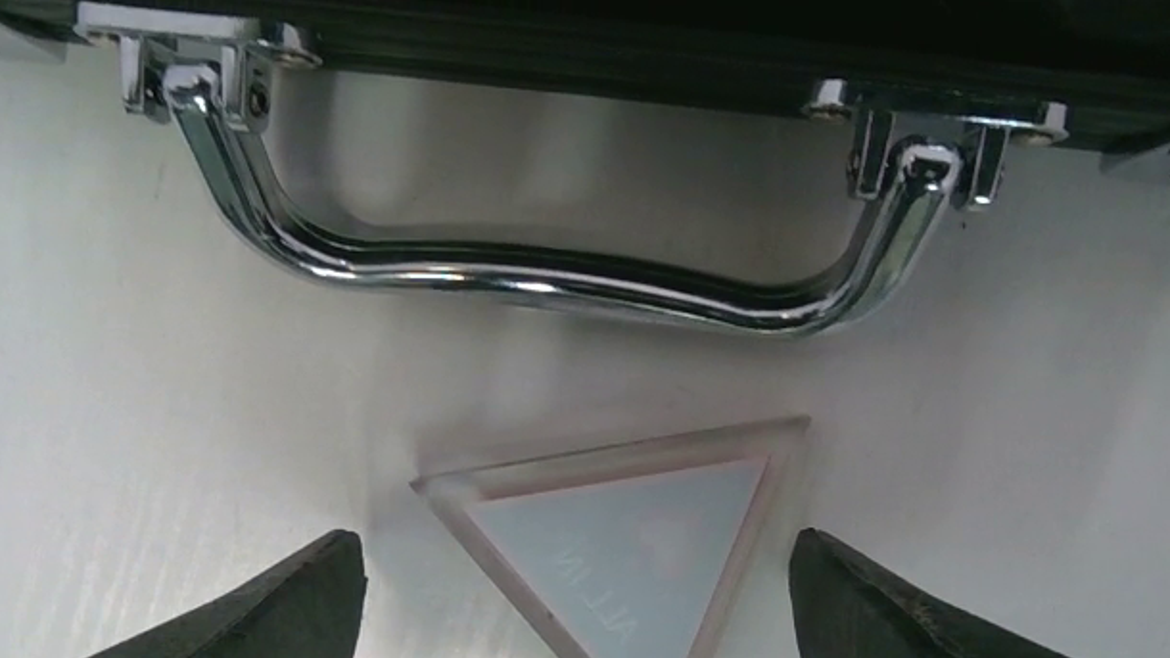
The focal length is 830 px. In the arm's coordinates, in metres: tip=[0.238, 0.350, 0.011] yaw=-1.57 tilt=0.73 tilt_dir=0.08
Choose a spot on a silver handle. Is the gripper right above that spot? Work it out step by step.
Silver handle: at (559, 279)
Going straight down, the gripper lands at: (578, 539)
Error right in the image ≈ -0.003 m
Error up in the image ≈ 0.047 m
Image right, in the arm's axes = (cos(yaw), sin(yaw)) = (cos(-1.57), sin(-1.57)) = (0.001, -1.000)
Image up, in the arm's axes = (-sin(yaw), cos(yaw)) = (1.000, 0.001)
Move = error right × image right + error up × image up = -0.003 × (0.001, -1.000) + 0.047 × (1.000, 0.001) = (0.047, 0.003) m
New position = tip + move = (0.238, 0.350) + (0.047, 0.003) = (0.285, 0.353) m
Distance to move = √(0.047² + 0.003²) = 0.047 m
Lined up (within 0.02 m)? 0.047 ≥ 0.02, so no
